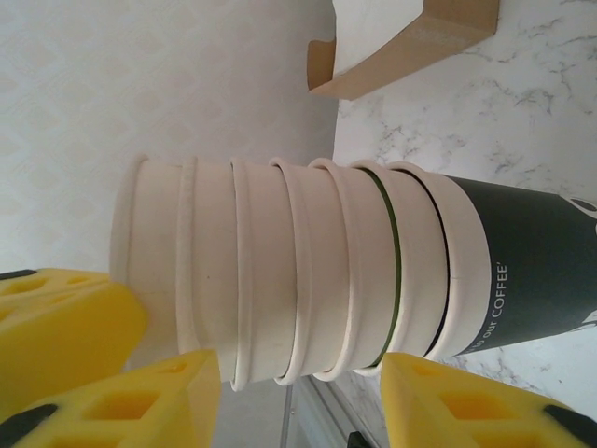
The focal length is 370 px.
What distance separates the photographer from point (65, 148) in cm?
42.9

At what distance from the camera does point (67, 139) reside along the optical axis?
0.427m

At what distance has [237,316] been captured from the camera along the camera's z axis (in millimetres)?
101

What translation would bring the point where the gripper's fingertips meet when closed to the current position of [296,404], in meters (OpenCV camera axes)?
(-0.004, 0.246, 0.487)

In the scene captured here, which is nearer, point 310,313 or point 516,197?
point 310,313

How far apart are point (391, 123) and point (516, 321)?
0.259 metres

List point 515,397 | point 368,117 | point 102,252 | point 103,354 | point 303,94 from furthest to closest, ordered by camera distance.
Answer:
point 303,94 → point 102,252 → point 368,117 → point 103,354 → point 515,397

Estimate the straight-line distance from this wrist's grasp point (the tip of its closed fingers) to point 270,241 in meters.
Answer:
0.035

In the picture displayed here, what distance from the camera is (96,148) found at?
440 millimetres

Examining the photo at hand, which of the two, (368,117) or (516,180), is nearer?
(516,180)

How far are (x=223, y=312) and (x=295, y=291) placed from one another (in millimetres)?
21

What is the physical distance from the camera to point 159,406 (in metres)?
0.064

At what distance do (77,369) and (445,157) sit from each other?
0.900 ft

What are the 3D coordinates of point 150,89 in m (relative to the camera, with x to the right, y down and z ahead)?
(-0.180, -0.168, 0.444)

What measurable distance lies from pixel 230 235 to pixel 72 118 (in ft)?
1.391

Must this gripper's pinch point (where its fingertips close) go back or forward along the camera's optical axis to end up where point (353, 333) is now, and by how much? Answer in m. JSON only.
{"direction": "forward", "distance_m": 0.019}

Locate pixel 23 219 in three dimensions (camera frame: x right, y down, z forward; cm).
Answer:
(-32.5, -0.9, 43.0)

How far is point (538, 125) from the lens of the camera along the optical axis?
0.697 feet

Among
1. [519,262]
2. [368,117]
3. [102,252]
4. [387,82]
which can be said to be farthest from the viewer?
[102,252]

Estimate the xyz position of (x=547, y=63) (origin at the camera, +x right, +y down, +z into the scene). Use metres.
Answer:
(0.143, -0.093, 0.208)

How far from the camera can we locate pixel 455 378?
7.4cm

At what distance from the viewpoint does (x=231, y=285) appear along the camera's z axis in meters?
0.100

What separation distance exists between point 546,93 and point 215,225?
0.211 metres

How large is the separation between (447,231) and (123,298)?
0.322ft

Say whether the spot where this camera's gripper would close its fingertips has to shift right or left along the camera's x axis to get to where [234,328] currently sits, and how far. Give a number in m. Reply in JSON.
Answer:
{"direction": "left", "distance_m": 0.018}

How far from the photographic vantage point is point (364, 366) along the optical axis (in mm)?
128
